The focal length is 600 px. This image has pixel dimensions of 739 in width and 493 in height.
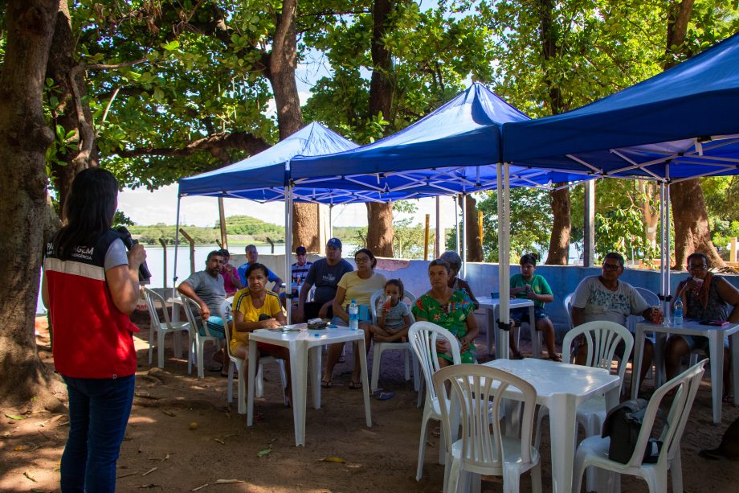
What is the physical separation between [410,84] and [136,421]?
31.5 feet

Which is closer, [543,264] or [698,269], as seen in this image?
[698,269]

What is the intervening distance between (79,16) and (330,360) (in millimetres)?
6495

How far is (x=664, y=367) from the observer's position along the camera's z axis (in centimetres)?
553

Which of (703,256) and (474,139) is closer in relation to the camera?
(474,139)

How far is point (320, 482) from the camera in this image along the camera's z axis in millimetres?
3627

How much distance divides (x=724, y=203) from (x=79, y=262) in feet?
107

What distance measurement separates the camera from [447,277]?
476cm

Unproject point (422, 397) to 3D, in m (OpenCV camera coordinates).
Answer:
(0.46, 1.32, 5.23)

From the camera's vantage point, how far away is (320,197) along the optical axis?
960cm

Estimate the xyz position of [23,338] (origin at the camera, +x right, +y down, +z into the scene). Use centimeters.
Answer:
(-279, 74, 482)

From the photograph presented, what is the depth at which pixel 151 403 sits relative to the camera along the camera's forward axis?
207 inches

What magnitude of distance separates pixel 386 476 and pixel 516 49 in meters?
11.6

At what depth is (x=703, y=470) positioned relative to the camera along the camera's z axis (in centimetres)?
375

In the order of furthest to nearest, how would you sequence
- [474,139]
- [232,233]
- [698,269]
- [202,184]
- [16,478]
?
[232,233], [202,184], [698,269], [474,139], [16,478]

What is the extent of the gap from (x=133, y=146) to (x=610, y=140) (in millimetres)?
11696

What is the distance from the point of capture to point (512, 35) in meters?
13.5

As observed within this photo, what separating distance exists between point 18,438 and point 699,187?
30.1 feet

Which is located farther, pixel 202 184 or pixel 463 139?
pixel 202 184

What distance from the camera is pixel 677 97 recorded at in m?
3.38

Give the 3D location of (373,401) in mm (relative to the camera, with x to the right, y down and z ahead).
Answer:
(40, 1420, 5461)

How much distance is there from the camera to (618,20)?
1196 cm

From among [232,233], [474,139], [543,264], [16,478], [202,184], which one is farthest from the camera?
[232,233]
